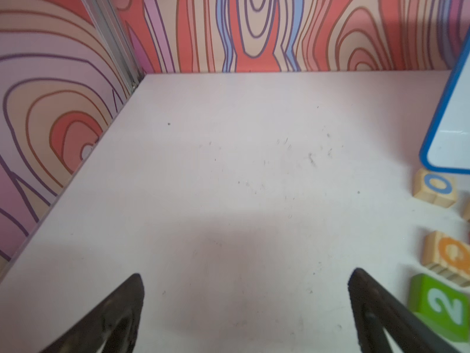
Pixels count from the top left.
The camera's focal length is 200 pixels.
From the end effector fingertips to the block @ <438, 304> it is 16 cm.
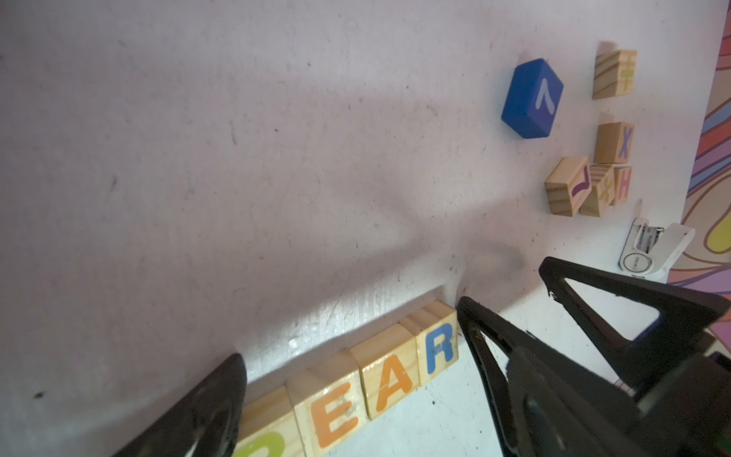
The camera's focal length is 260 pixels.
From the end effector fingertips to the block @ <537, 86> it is 16 cm.
